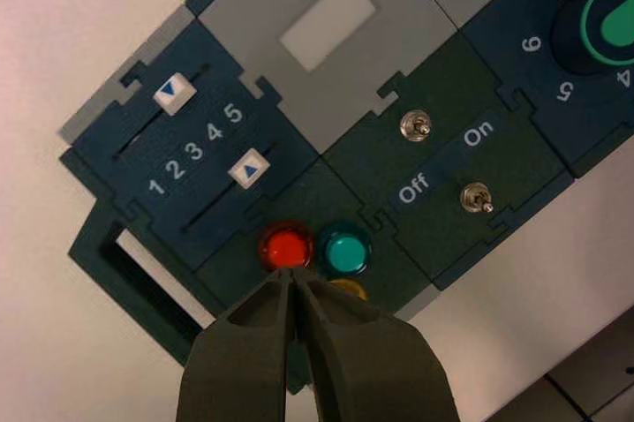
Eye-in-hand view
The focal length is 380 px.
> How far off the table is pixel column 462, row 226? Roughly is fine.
Measured up from the table, pixel column 462, row 226 is at 3 inches.
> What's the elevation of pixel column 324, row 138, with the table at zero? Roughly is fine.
Measured up from the table, pixel column 324, row 138 is at 3 inches.
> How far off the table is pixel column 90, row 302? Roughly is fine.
Measured up from the table, pixel column 90, row 302 is at 0 inches.
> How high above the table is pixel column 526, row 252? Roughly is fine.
Relative to the table, the height of pixel column 526, row 252 is 0 inches.
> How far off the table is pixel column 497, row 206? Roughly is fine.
Pixel column 497, row 206 is 3 inches above the table.
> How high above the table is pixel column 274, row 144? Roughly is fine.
Pixel column 274, row 144 is 3 inches above the table.
